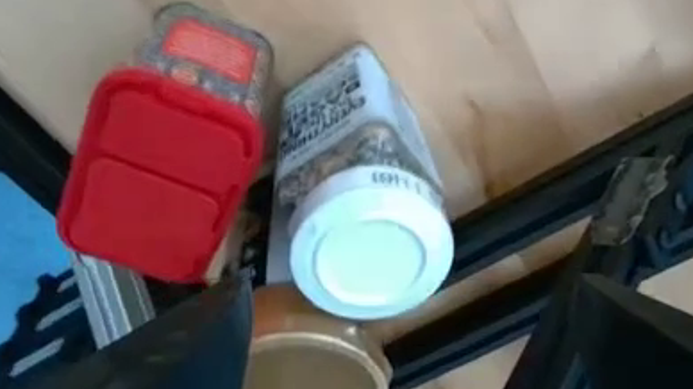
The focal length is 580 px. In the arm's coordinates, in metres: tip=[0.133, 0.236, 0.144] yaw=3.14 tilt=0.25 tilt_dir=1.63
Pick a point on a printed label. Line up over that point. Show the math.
Printed label: pixel (325, 107)
Spot straight below the gripper: (391, 26)
Offset right in the image ≈ -0.025 m
Offset up in the image ≈ -0.011 m
Image right, in the arm's axes = (cos(yaw), sin(yaw)) = (cos(3.14), sin(3.14)) = (-1.000, 0.002)
Image up, in the arm's axes = (-sin(yaw), cos(yaw)) = (-0.002, -1.000)
Move = offset right × image right + offset up × image up = -0.025 × (-1.000, 0.002) + (-0.011) × (-0.002, -1.000) = (0.025, 0.011) m
Goal = tip + move = (0.133, 0.236) + (0.025, 0.011) = (0.158, 0.247) m
Distance to move = √(0.025² + 0.011²) = 0.027 m
Lined up already (within 0.02 m)? 0.027 ≥ 0.02, so no
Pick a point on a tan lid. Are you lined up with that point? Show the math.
Tan lid: pixel (311, 384)
Spot straight below the gripper: (391, 26)
Offset right in the image ≈ -0.030 m
Offset up in the image ≈ -0.082 m
Image right, in the arm's axes = (cos(yaw), sin(yaw)) = (cos(3.14), sin(3.14)) = (-1.000, 0.002)
Image up, in the arm's axes = (-sin(yaw), cos(yaw)) = (-0.002, -1.000)
Move = offset right × image right + offset up × image up = -0.030 × (-1.000, 0.002) + (-0.082) × (-0.002, -1.000) = (0.030, 0.082) m
Goal = tip + move = (0.133, 0.236) + (0.030, 0.082) = (0.163, 0.318) m
Distance to move = √(0.030² + 0.082²) = 0.087 m
Lined up (within 0.02 m)? 0.087 ≥ 0.02, so no
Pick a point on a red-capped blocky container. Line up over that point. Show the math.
Red-capped blocky container: pixel (163, 165)
Spot straight below the gripper: (391, 26)
Offset right in the image ≈ -0.073 m
Offset up in the image ≈ -0.013 m
Image right, in the arm's axes = (cos(yaw), sin(yaw)) = (cos(3.14), sin(3.14)) = (-1.000, 0.002)
Image up, in the arm's axes = (-sin(yaw), cos(yaw)) = (-0.002, -1.000)
Move = offset right × image right + offset up × image up = -0.073 × (-1.000, 0.002) + (-0.013) × (-0.002, -1.000) = (0.073, 0.013) m
Goal = tip + move = (0.133, 0.236) + (0.073, 0.013) = (0.206, 0.249) m
Distance to move = √(0.073² + 0.013²) = 0.074 m
Lined up already (within 0.02 m)? 0.074 ≥ 0.02, so no
